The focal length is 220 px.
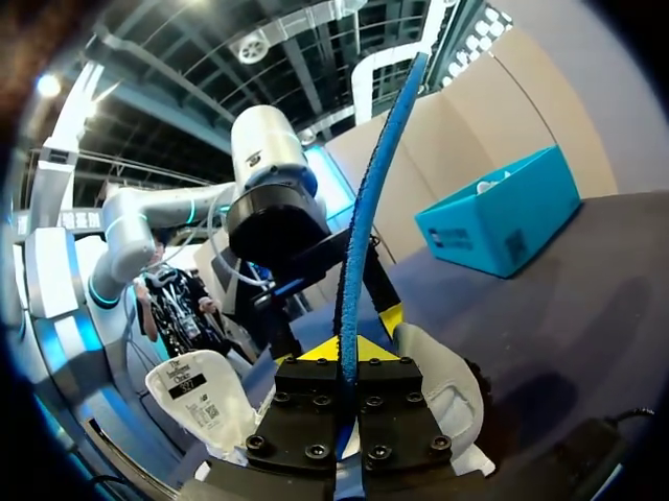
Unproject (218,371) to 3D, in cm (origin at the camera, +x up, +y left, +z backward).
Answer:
(-8.8, 10.0, -13.1)

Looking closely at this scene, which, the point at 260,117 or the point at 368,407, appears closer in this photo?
the point at 368,407

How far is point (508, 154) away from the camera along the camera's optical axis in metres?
1.552

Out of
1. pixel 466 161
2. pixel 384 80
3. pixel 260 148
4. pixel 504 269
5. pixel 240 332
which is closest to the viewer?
pixel 260 148

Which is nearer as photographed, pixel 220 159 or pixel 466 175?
pixel 466 175

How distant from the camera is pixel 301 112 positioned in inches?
187.30

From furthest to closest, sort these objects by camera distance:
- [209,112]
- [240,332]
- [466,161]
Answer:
1. [209,112]
2. [240,332]
3. [466,161]

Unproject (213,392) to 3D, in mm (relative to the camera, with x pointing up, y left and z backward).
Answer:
(-106, 105, -122)

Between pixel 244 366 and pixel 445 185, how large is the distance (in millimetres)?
2188

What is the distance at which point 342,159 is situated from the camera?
1904 millimetres

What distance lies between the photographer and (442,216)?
417 millimetres

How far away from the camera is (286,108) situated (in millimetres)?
4406

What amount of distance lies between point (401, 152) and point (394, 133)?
2.051 metres

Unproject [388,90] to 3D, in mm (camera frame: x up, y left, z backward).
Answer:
(4636, -1077, -4781)

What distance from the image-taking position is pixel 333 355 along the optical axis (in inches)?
3.67

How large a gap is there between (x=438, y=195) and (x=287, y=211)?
2.007m

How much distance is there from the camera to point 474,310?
275 mm

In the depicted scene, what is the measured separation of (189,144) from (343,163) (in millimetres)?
4197

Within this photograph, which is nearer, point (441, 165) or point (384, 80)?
point (441, 165)

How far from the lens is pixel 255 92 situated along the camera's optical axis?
3.418 meters

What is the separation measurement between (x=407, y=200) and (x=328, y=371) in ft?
6.513

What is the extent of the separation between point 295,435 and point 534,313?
0.866 ft

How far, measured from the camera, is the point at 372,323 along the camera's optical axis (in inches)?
17.86
